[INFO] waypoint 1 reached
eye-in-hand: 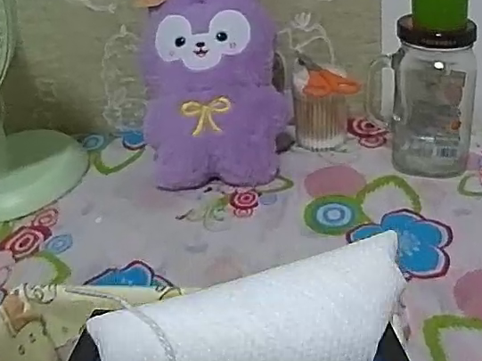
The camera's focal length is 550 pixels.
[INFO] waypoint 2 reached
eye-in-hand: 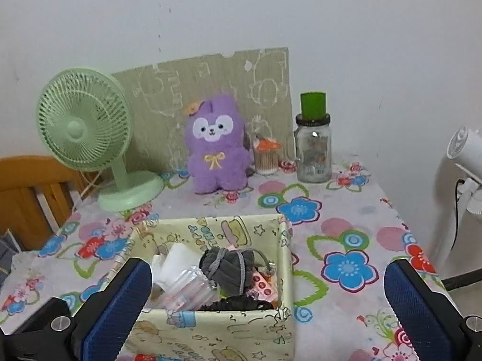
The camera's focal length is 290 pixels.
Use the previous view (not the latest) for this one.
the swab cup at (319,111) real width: 58 millimeters
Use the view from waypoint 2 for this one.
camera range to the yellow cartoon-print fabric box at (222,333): 236 millimeters
